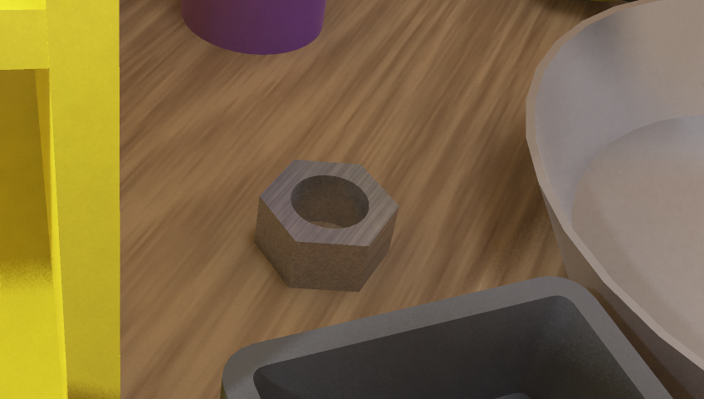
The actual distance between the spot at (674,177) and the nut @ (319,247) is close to 0.154 metres.
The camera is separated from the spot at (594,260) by 0.286 metres.
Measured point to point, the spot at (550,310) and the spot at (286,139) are 0.137 metres apart.
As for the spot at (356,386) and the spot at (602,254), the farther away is the spot at (602,254).
